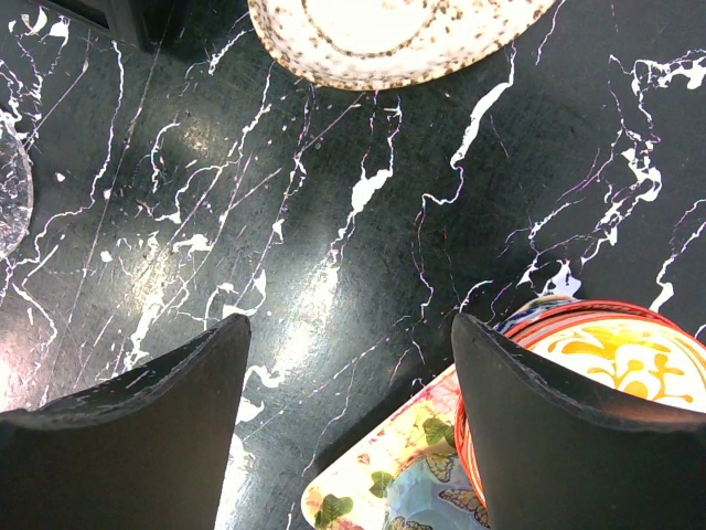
how far the spot at pixel column 594, row 375 from the spot at pixel column 24, row 33
(Unit: millimetres)
342 millimetres.
how far the spot at pixel column 463, row 35 from the spot at pixel column 620, row 496
(Unit: millimetres)
205 millimetres.
how far the spot at pixel column 159, row 106 from the spot at pixel column 384, row 287
(Unit: millimetres)
154 millimetres.
Depth of the spot at pixel column 159, row 106 from the viewer (millimetres)?
225 millimetres.
quick check: the spot at pixel column 384, row 287 or the spot at pixel column 463, row 35 closer to cam?
The spot at pixel column 463, row 35.
